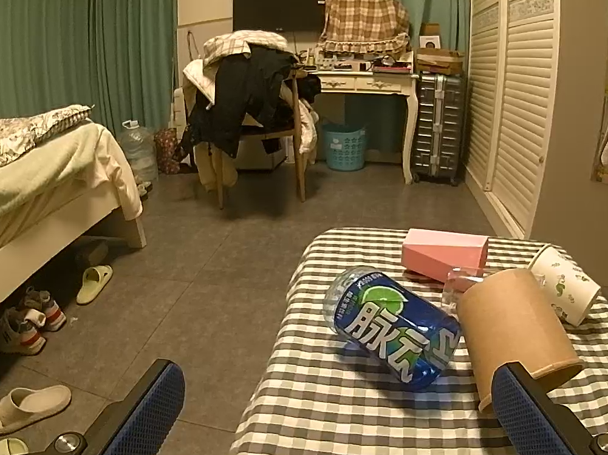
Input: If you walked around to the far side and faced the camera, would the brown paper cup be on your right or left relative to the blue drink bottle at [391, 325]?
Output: left
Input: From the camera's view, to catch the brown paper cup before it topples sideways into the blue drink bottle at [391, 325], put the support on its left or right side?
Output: left
